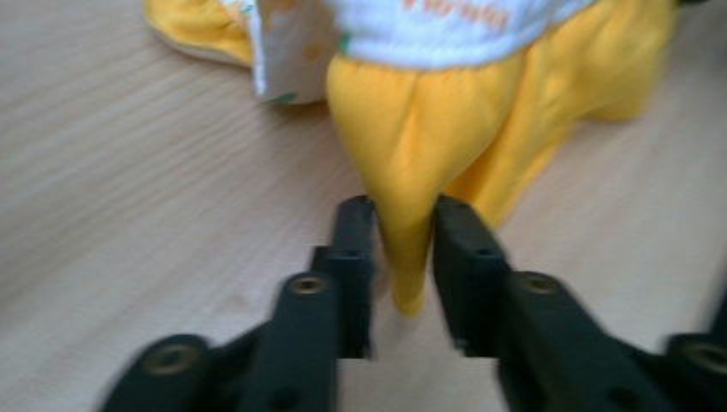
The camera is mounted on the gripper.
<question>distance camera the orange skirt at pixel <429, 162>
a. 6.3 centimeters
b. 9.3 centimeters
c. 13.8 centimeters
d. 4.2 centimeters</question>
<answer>b</answer>
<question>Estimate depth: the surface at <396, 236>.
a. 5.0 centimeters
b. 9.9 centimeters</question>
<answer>b</answer>
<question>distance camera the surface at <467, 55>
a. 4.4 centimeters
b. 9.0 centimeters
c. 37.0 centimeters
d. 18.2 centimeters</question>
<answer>b</answer>
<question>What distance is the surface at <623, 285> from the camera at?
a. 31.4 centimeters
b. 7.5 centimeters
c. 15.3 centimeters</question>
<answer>c</answer>
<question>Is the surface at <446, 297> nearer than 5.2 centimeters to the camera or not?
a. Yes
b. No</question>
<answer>b</answer>
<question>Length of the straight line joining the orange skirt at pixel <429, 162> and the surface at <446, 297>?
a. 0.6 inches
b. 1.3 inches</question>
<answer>b</answer>
